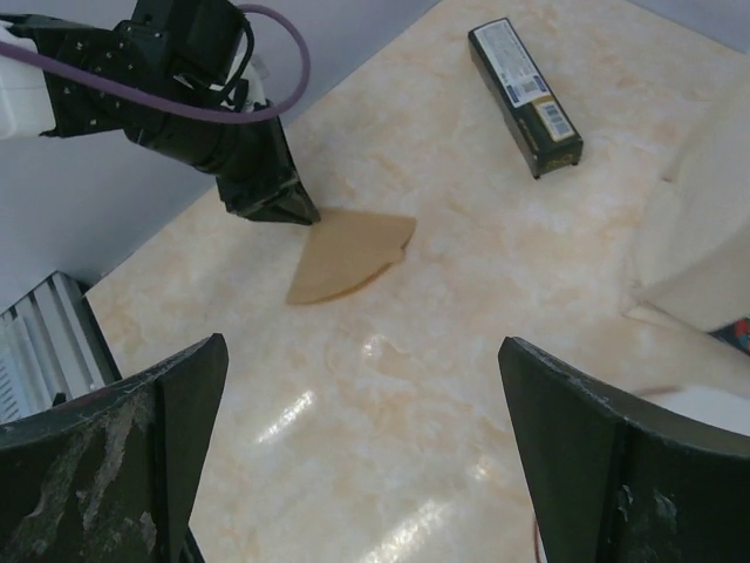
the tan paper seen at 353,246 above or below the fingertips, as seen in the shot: above
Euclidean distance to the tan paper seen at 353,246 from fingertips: 34.2cm
